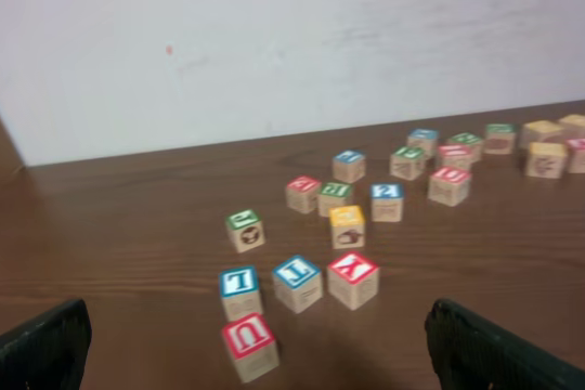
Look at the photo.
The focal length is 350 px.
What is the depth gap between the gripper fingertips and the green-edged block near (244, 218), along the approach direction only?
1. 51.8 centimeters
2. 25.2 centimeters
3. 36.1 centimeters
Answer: 2
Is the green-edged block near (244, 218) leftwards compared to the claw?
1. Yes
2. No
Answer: 1
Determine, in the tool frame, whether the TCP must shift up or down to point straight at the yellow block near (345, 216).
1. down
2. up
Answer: 1
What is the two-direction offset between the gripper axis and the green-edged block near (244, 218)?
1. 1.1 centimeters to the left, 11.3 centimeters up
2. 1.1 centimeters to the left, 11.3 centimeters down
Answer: 2
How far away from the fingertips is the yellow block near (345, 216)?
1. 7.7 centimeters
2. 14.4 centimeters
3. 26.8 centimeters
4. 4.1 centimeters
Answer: 3
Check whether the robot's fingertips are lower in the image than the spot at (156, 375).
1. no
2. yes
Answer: 1
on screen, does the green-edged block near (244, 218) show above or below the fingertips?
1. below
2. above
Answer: 2
